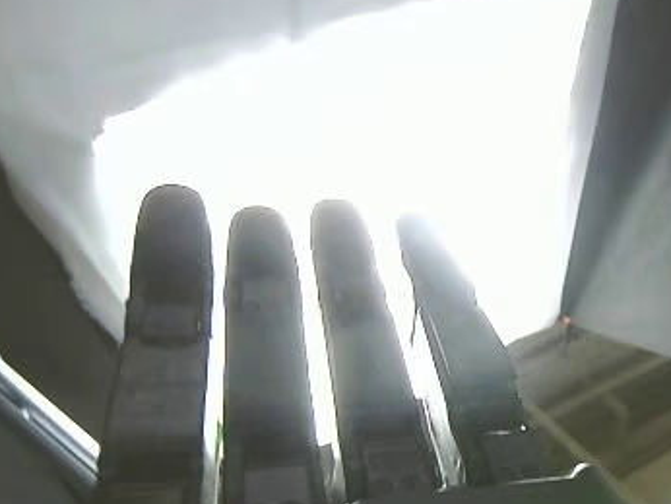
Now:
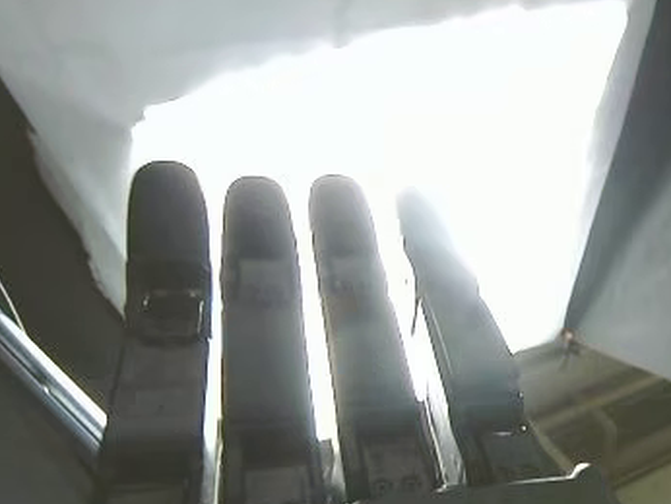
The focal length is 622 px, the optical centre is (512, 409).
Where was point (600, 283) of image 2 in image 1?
[593, 264]
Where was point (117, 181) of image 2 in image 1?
[85, 197]
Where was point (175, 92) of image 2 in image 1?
[133, 101]
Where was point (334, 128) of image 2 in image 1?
[301, 126]
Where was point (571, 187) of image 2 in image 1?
[553, 167]
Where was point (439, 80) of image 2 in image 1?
[404, 67]
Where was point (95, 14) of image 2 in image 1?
[43, 28]
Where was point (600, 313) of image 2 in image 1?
[596, 295]
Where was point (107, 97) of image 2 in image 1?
[65, 114]
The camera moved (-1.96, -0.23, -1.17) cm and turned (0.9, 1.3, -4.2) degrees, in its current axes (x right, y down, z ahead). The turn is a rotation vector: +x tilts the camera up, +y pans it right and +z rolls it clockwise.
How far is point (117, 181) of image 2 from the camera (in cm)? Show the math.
Same point in image 1: (85, 197)
Lens distortion: too large to triangulate
Depth ~ 48.4 cm
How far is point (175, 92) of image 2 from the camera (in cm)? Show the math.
Same point in image 1: (133, 101)
Lens distortion: too large to triangulate
Depth ~ 44.9 cm
